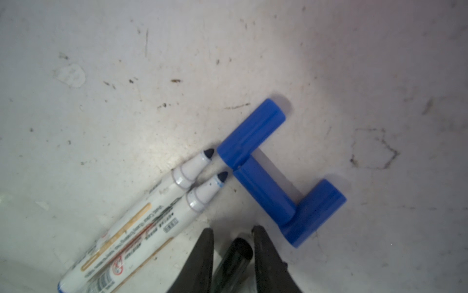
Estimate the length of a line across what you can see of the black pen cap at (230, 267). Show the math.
Physical size ≈ 1.3 cm
Edges: (221, 262), (242, 274)
Size in the image = √((242 - 221)² + (274 - 262)²) = 24 px
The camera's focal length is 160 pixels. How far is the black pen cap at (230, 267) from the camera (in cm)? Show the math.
Depth = focal length × physical size / size in the image = 160 × 1.3 / 24 = 8.7 cm
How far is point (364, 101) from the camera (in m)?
0.08
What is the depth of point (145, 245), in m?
0.09
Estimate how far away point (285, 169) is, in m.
0.09
